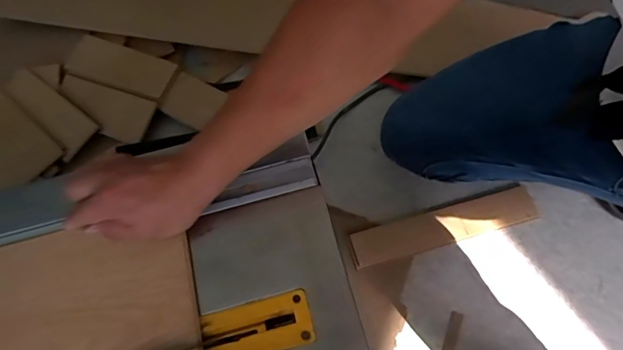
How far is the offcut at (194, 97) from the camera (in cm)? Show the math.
Edge pixels: (170, 87), (216, 112)
True size ≈ 9.9 cm
Apparent size = √((216 - 170)² + (112 - 87)²) = 52 px
Focal length ≈ 440 px
Distance = focal length × true size / apparent size = 440 × 9.9 / 52 = 83.8 cm
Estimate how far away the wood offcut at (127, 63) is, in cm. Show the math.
Edge pixels: (72, 52), (168, 83)
True size ≈ 19.4 cm
Apparent size = √((168 - 72)² + (83 - 52)²) = 101 px
Distance = focal length × true size / apparent size = 440 × 19.4 / 101 = 84.5 cm
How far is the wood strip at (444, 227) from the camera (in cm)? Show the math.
Edge pixels: (353, 253), (533, 201)
True size ≈ 30.7 cm
Apparent size = √((533 - 353)² + (253 - 201)²) = 187 px
Distance = focal length × true size / apparent size = 440 × 30.7 / 187 = 72.2 cm
